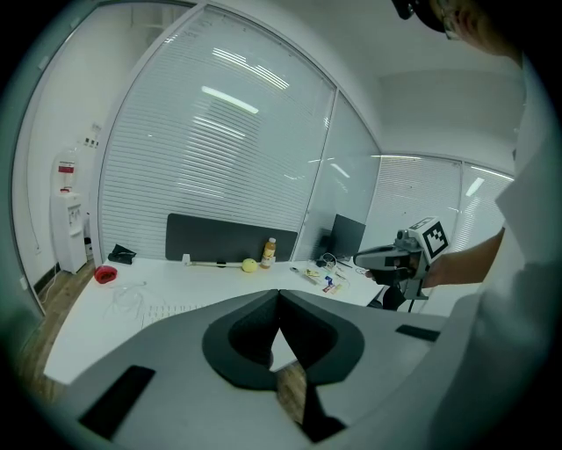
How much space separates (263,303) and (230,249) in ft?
2.183

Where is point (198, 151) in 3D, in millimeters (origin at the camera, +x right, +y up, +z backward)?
(-365, 331, -500)

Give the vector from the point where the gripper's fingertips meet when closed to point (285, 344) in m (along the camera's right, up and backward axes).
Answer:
(0.013, -0.322, -0.225)

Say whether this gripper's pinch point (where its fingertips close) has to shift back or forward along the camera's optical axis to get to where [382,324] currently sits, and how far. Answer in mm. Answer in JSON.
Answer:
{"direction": "back", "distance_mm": 66}

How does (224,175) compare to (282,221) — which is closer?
(224,175)

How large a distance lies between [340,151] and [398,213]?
126.3cm

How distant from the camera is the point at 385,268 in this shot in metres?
0.211

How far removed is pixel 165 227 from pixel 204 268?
0.271 m

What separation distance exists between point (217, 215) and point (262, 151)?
1.386ft

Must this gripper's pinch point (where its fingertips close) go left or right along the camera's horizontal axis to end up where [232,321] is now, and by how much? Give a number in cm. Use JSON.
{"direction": "left", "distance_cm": 3.2}

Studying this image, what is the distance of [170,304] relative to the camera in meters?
0.327

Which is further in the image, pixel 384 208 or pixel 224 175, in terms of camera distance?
pixel 384 208

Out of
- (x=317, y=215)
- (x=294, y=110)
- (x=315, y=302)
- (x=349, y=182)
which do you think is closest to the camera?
(x=315, y=302)

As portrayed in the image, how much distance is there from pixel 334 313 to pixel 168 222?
0.672 metres

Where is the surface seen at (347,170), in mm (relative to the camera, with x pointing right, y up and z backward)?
(668, 539, -1163)

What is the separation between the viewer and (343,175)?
1148 millimetres

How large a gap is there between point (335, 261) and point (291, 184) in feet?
2.495

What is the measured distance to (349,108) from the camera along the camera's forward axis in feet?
3.197

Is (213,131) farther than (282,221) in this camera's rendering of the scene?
No

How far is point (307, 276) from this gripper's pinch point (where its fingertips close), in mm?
813

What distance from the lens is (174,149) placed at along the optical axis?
1.444 feet

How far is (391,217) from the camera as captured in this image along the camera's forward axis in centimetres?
151.8

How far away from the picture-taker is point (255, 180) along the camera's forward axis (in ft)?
2.283

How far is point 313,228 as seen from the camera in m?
1.081

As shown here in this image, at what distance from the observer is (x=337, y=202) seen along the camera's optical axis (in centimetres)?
119.2

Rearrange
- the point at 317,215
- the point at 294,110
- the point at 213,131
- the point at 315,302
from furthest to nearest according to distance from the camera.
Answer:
1. the point at 317,215
2. the point at 294,110
3. the point at 213,131
4. the point at 315,302

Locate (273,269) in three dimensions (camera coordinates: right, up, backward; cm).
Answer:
(-3.5, -28.4, -82.4)
